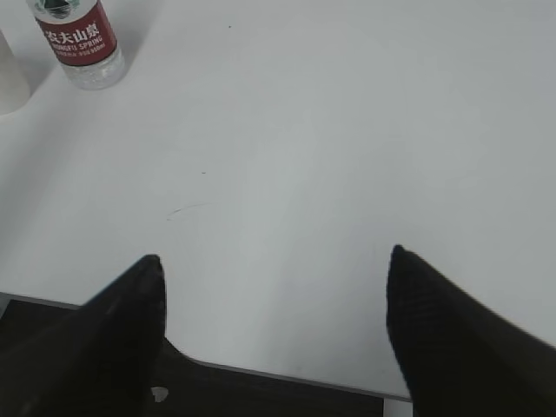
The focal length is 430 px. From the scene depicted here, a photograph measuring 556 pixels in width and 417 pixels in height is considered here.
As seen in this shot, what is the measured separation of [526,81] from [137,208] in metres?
0.42

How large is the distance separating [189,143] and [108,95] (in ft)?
0.40

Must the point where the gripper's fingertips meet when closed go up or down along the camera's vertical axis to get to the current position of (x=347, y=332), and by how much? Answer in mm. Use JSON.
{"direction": "down", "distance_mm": 79}

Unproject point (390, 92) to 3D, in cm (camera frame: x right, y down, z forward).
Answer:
(11.9, -10.8, 46.1)

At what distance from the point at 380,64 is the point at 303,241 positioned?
0.24 metres

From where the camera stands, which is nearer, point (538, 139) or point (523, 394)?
point (523, 394)

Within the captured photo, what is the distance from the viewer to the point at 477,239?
0.36 meters

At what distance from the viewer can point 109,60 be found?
17.81 inches

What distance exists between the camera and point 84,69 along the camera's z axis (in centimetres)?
44.5

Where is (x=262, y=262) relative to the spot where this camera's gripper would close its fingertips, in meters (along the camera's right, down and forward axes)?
(-0.013, 0.033, 0.233)

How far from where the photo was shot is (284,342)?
0.32 m

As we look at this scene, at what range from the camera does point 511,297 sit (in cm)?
33.3

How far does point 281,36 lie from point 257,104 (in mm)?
116

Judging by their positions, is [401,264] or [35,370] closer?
[35,370]

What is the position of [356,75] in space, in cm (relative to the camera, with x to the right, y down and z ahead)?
(8.5, -13.1, 47.7)

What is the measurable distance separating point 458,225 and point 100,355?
343mm

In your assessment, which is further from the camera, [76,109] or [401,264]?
[76,109]

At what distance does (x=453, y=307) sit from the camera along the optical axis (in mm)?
88

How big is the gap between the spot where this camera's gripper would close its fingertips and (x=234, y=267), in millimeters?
236

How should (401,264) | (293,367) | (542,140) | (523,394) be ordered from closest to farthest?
1. (523,394)
2. (401,264)
3. (293,367)
4. (542,140)

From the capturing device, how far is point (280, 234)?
36.8cm

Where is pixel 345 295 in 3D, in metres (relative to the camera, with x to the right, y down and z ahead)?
(0.051, 0.081, 0.337)

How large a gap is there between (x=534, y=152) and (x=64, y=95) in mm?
486

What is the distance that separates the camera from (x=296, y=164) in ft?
1.34

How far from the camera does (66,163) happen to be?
41.6 cm

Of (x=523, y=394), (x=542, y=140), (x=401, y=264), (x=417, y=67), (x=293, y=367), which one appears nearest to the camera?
(x=523, y=394)

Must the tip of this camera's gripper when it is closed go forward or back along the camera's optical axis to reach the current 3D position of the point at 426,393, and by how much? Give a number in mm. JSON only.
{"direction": "back", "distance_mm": 24}
